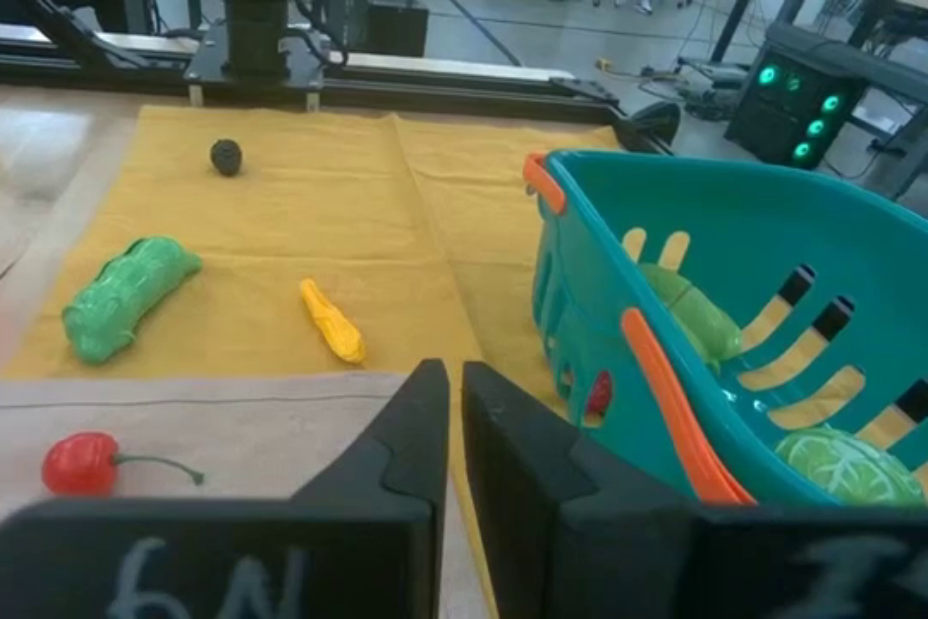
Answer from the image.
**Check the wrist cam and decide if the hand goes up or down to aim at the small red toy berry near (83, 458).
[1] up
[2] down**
2

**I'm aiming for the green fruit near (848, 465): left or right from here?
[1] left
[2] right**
2

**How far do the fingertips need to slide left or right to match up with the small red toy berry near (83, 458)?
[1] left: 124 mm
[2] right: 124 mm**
1

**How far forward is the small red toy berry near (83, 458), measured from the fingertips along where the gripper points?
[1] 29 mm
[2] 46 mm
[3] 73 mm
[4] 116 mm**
3

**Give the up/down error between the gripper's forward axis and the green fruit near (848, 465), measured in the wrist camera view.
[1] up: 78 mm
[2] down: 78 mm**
2

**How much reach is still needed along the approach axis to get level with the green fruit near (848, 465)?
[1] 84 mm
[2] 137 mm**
1

